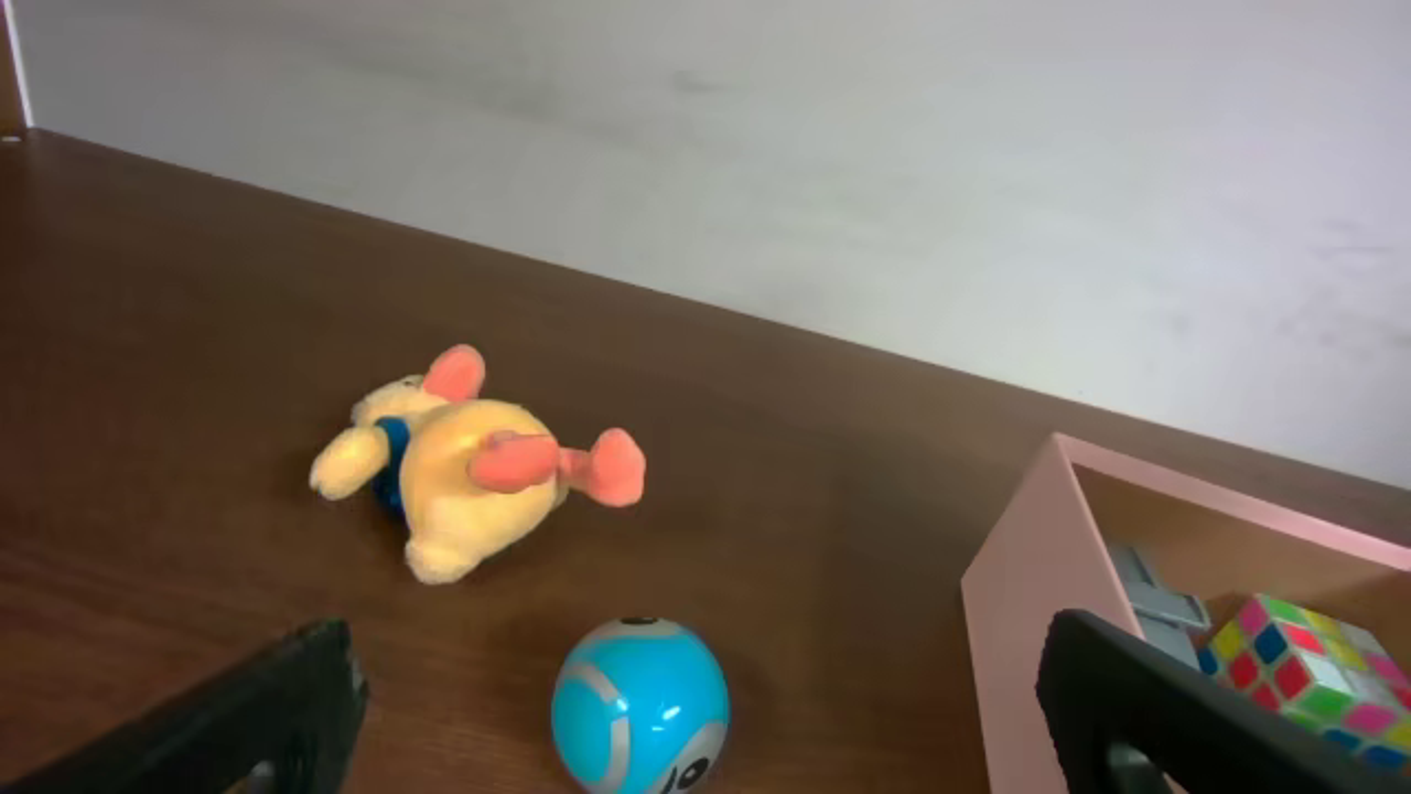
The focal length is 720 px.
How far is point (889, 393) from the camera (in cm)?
56.3
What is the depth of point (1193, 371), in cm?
63.5
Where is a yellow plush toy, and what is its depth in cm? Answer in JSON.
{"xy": [464, 462], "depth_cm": 27.7}
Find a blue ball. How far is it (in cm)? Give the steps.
Pixel: (640, 691)
Edges: (552, 705), (728, 705)
Apparent size = 728 − 552 = 176 px
Physical size ≈ 5.6 cm
Distance = focal length × physical size / apparent size = 720 × 5.6 / 176 = 22.9 cm
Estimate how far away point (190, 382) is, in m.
0.36
